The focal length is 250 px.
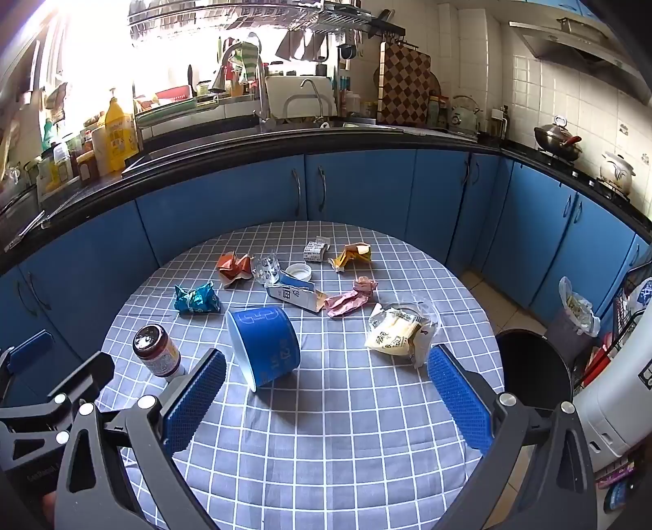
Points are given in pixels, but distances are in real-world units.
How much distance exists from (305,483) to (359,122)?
1.096 m

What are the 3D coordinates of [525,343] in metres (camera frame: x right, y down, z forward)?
(0.400, 0.132, 0.371)

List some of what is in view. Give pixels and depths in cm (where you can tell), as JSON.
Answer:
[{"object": "lined bin", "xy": [574, 313]}, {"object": "round checked table", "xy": [346, 427], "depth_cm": 21.1}, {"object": "white appliance", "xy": [611, 407]}, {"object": "blue paper cup", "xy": [265, 347], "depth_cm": 20.9}, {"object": "clear snack bag", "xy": [401, 332]}, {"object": "black round bin", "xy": [529, 367], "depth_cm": 37.5}]

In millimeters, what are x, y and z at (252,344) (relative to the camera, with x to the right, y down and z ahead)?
(-62, 57, 203)

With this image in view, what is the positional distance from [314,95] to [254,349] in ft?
3.324

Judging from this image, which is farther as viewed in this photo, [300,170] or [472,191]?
[472,191]

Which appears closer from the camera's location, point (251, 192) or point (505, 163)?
point (251, 192)

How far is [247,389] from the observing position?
242 mm

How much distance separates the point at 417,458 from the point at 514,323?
50.35 inches

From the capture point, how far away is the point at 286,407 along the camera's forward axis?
0.229 meters

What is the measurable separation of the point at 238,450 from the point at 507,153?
1.462 metres

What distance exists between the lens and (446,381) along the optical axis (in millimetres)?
91

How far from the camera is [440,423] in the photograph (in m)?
0.206

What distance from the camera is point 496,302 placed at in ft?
3.880

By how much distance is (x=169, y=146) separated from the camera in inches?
27.23

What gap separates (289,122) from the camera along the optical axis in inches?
32.97

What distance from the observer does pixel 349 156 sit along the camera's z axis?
568mm
